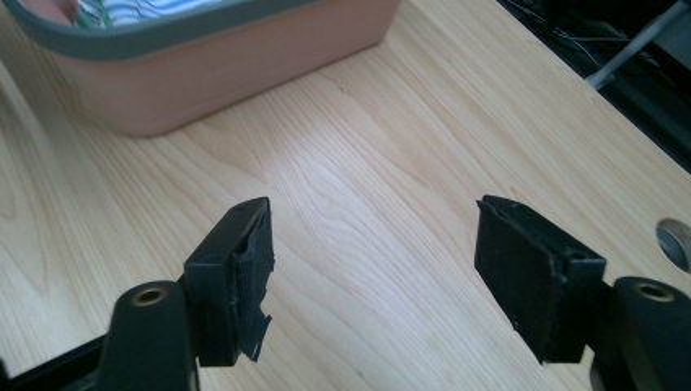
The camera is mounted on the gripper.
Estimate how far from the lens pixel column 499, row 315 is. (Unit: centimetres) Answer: 23.2 cm
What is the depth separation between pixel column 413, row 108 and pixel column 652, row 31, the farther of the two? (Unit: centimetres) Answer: 94.0 cm
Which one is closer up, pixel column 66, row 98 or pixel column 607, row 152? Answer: pixel column 66, row 98
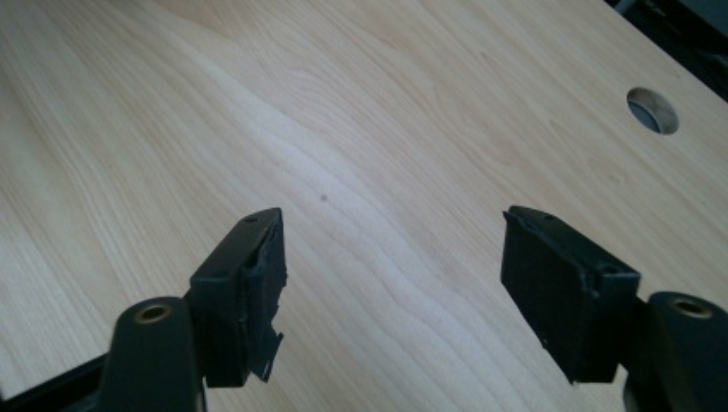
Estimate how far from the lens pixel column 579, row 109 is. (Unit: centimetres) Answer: 29.4 cm
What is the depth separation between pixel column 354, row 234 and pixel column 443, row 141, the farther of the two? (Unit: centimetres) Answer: 4.1 cm
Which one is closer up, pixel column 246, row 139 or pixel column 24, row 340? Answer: pixel column 24, row 340
